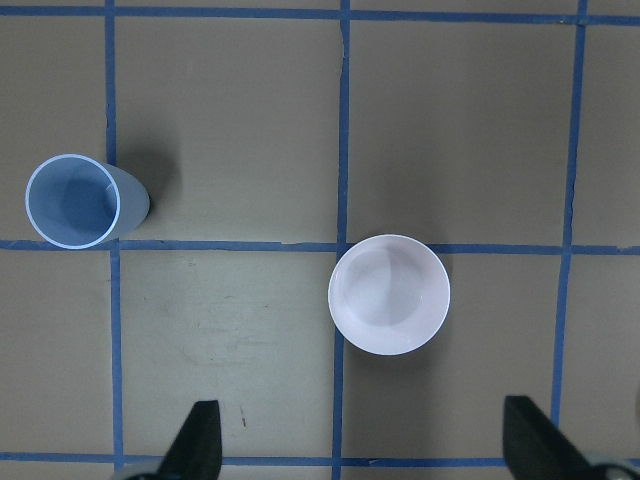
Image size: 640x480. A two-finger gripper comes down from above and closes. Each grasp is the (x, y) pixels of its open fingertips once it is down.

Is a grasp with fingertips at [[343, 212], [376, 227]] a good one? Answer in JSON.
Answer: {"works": false, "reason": "finger_hits_object"}

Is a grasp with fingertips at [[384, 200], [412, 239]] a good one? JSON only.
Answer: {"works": false, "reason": "finger_hits_object"}

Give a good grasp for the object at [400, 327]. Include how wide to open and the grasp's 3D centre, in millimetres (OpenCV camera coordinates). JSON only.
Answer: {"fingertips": [[391, 316], [401, 356]], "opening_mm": 45, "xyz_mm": [77, 103, 492]}

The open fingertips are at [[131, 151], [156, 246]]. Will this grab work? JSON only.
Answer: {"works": false, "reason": "slips"}

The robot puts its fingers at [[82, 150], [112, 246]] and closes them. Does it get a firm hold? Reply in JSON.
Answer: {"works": true}

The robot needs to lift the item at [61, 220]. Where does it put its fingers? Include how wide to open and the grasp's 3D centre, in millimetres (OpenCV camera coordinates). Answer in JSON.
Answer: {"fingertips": [[84, 151], [90, 250]], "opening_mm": 90, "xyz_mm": [-216, -34, 423]}

